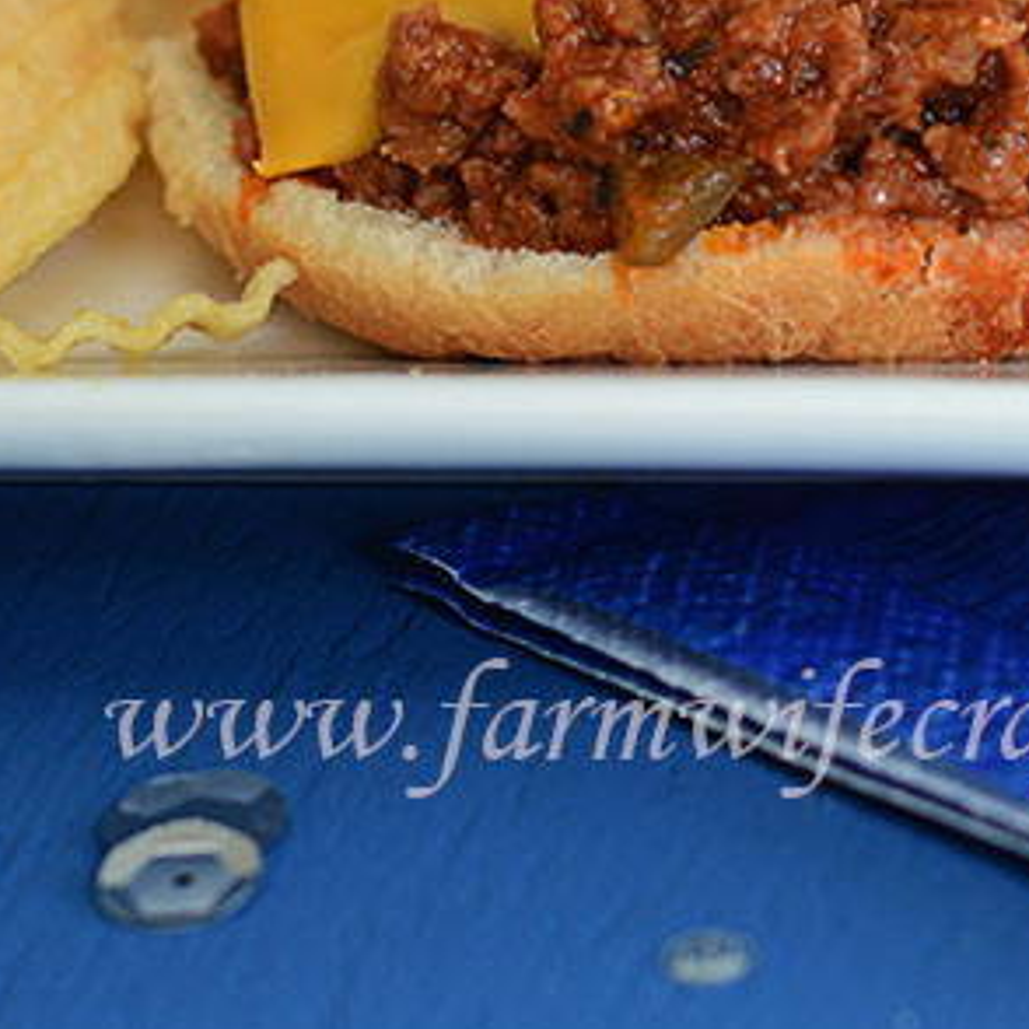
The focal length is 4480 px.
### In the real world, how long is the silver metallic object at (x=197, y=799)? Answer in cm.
About 1.3 cm, I think.

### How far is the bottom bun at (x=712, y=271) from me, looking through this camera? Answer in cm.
Estimated at 36.4 cm.

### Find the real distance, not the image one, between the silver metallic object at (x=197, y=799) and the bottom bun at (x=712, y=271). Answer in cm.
About 6.3 cm apart.

